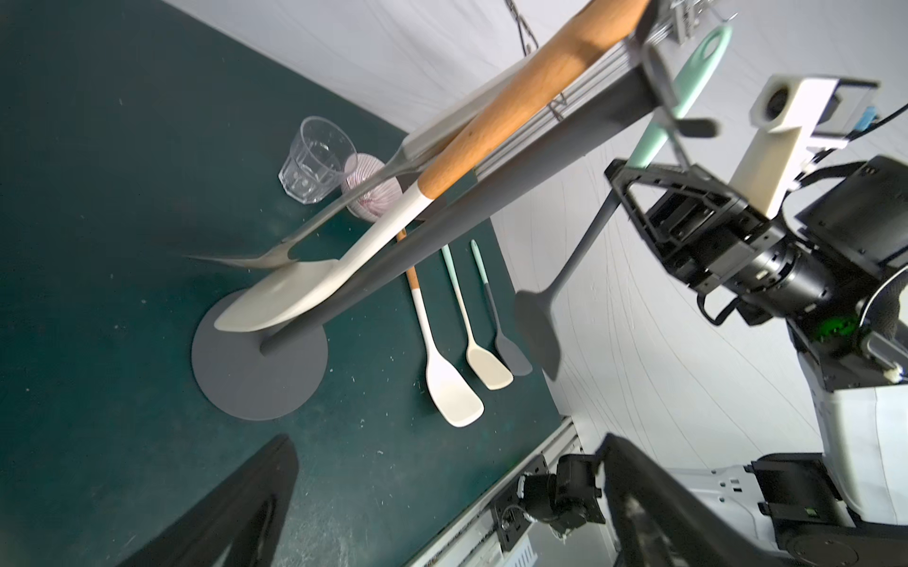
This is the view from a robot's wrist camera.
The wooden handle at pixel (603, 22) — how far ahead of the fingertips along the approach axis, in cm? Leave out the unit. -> 7.7
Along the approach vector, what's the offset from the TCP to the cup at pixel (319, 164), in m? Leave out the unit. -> 0.365
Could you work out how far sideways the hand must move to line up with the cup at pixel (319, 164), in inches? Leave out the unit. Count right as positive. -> -6.6
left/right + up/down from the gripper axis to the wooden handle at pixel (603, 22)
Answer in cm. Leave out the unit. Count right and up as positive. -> [+5.6, +11.2]
